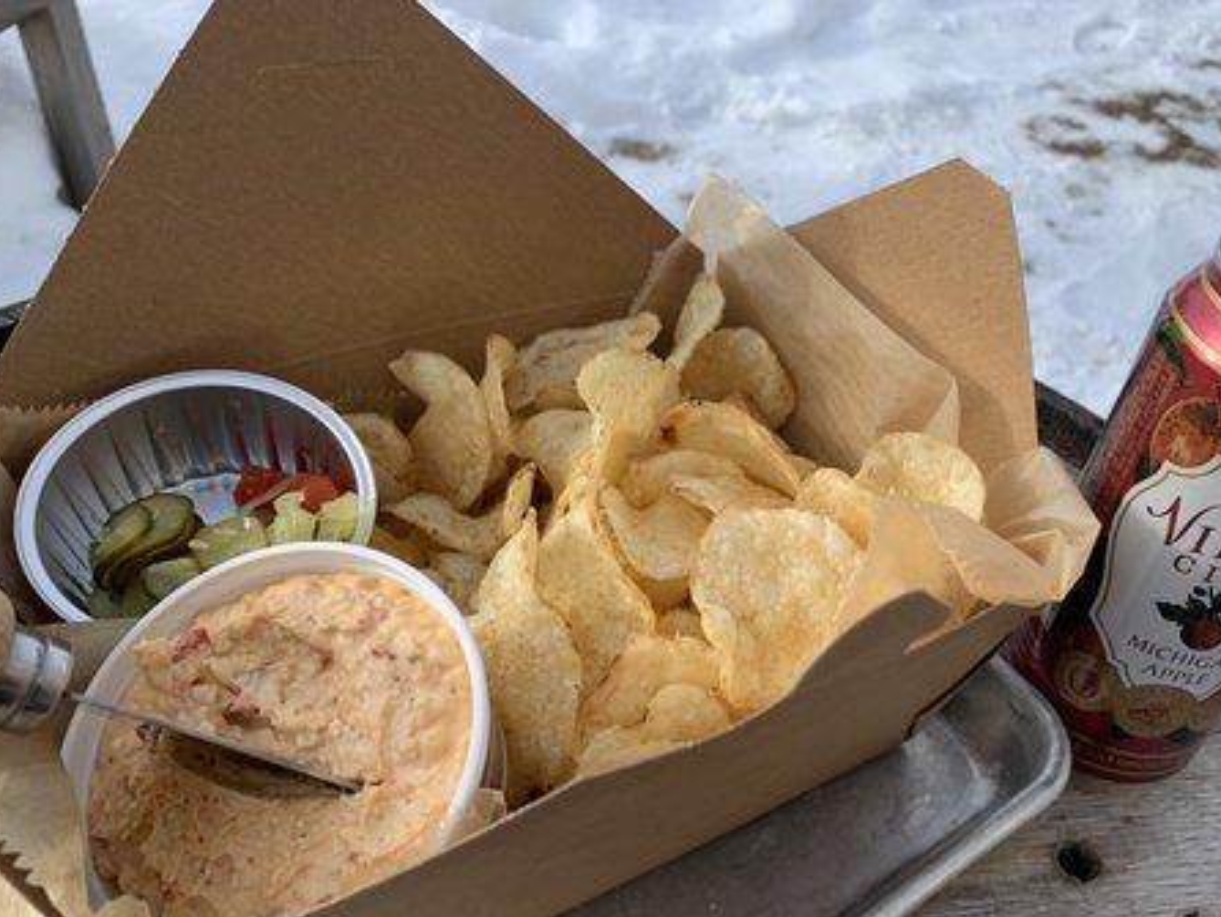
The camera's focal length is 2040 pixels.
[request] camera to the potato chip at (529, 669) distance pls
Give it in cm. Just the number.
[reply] 50.1
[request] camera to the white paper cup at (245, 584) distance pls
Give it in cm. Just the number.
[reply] 51.7
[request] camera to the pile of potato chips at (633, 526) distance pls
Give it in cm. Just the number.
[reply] 53.3
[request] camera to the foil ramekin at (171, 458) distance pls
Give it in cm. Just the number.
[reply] 58.7
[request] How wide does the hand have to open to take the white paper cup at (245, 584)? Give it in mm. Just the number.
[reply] 95
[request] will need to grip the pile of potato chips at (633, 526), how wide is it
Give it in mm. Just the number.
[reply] 117
